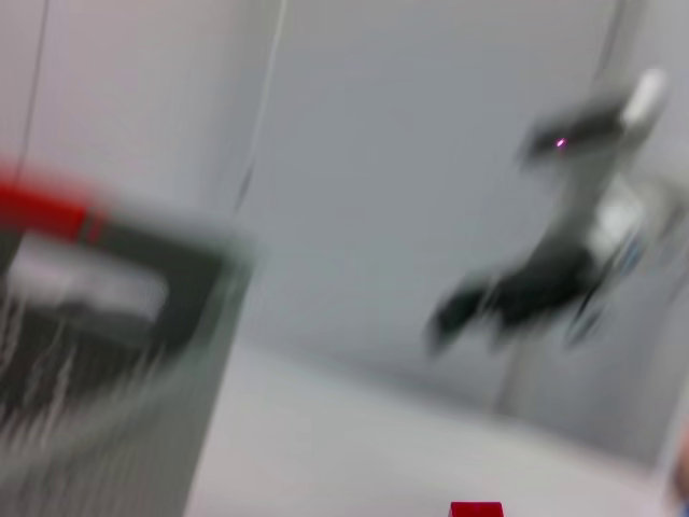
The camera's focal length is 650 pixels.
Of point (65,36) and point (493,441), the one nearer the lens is point (65,36).
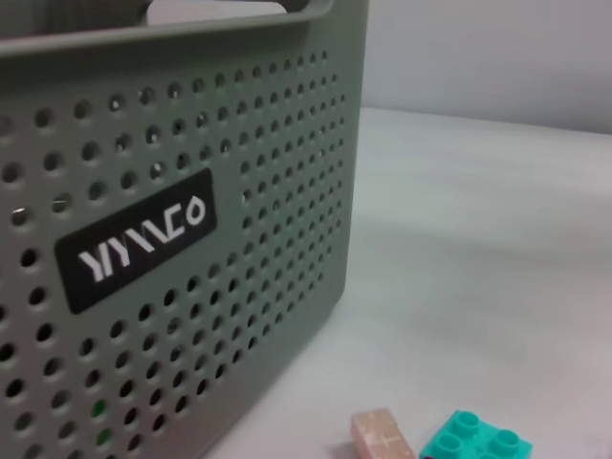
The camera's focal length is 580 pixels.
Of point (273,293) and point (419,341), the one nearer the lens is point (273,293).
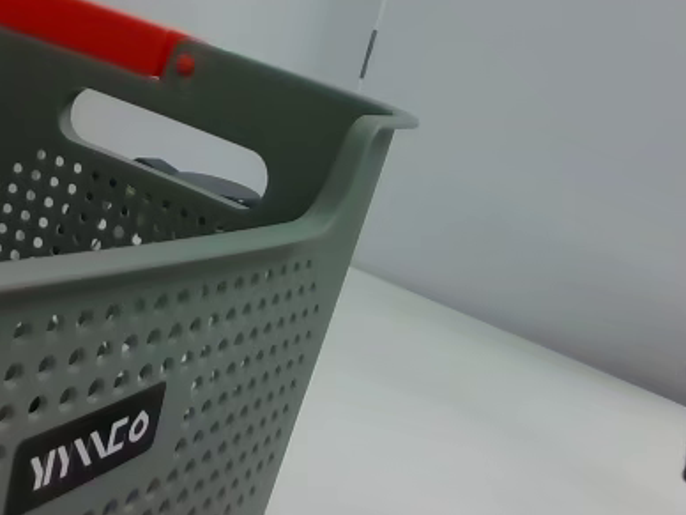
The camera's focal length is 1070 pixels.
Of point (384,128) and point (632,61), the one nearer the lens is point (384,128).
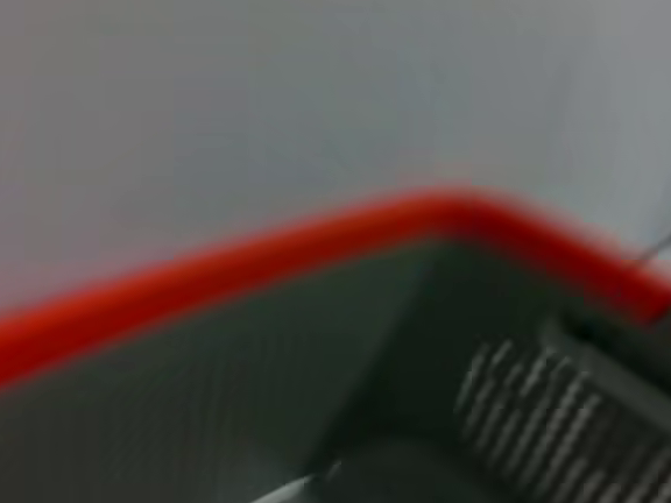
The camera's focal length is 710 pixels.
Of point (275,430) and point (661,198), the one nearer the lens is point (275,430).
